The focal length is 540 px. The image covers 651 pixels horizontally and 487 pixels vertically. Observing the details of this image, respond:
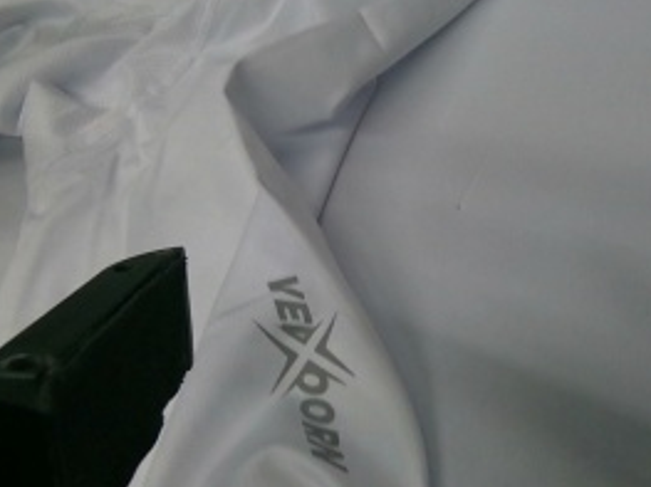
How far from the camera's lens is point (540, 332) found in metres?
0.14

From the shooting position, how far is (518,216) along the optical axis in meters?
0.16

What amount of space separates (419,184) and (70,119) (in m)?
0.17

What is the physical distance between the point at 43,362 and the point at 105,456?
0.02 meters

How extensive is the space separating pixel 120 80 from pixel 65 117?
0.03 m

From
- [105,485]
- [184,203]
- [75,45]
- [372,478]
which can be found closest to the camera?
[105,485]

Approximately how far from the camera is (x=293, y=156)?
20.7 centimetres

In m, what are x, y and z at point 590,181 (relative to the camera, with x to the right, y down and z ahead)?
(0.080, -0.019, 0.155)

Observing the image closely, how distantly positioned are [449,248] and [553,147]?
0.05 meters

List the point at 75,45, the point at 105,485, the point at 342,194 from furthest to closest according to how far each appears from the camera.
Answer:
the point at 75,45
the point at 342,194
the point at 105,485

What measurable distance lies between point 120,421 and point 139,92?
215mm

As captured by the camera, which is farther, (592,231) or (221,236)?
(221,236)

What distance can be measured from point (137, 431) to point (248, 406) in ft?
0.30

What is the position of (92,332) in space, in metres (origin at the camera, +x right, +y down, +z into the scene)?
(-0.029, 0.011, 0.071)

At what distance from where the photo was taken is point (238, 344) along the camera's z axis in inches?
7.01

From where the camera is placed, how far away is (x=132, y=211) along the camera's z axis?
227 mm

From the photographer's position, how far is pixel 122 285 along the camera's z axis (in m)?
0.08

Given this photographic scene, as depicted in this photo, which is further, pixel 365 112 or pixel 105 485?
pixel 365 112

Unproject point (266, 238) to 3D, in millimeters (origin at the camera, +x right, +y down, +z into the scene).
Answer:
(-20, -2, 194)

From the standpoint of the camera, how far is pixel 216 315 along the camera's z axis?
186 mm

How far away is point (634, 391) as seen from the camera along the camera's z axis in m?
0.13

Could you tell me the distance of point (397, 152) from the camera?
0.19 m

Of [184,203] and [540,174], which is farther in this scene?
[184,203]
